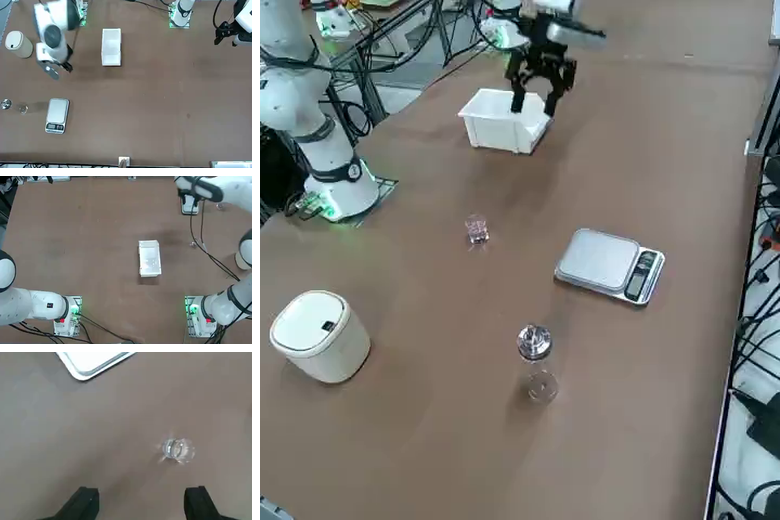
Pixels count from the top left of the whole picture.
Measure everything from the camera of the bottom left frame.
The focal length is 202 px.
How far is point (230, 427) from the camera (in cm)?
55.5
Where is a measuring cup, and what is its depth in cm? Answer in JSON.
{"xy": [179, 450], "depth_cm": 45.2}
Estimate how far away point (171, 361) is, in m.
0.47
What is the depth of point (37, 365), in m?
0.35
